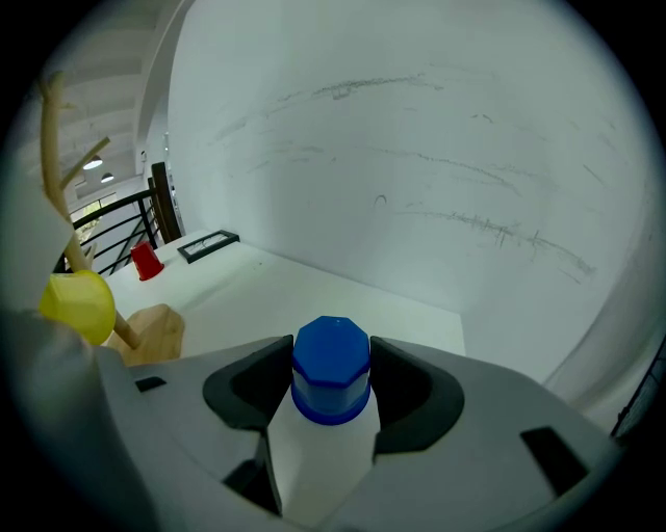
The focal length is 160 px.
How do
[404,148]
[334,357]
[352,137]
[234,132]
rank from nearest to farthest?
[334,357], [404,148], [352,137], [234,132]

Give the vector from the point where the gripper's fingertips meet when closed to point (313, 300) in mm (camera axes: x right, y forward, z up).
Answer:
(-22, 121, -2)

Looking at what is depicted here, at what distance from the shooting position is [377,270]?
23.7cm

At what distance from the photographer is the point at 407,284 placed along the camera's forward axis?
222mm

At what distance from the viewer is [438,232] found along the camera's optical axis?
17.2 centimetres

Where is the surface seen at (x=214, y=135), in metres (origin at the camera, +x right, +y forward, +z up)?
(-0.305, 0.278, 0.331)

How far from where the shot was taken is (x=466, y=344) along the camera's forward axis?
20.5cm

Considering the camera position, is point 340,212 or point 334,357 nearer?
point 334,357

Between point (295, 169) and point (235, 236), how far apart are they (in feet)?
0.921

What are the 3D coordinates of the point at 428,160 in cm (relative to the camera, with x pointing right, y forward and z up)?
(10.7, 14.2, 11.7)

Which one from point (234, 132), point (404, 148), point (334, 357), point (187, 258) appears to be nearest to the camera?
point (334, 357)

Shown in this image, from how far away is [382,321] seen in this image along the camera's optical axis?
19.6 cm

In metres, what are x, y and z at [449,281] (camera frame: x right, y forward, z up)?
(0.161, 0.189, -0.024)

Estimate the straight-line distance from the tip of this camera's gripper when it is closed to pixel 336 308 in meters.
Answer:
0.110

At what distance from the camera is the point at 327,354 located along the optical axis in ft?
0.273

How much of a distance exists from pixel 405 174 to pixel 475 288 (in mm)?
179

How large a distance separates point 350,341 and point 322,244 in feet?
0.643

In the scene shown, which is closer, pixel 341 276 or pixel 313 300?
pixel 313 300

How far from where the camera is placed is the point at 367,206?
0.202 metres

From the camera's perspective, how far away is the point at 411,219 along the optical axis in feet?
0.597

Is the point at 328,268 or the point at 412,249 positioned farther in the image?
the point at 328,268

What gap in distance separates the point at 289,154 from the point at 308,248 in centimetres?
16.6

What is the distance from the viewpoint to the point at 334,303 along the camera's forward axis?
0.223 m

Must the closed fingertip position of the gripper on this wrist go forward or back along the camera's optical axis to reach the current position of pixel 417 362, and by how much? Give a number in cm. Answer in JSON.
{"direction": "back", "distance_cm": 4.8}

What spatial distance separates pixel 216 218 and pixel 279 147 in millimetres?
349

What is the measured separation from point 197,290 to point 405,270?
13.75 inches

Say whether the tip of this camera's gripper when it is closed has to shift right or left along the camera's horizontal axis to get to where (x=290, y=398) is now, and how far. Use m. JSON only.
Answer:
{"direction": "left", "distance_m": 0.032}
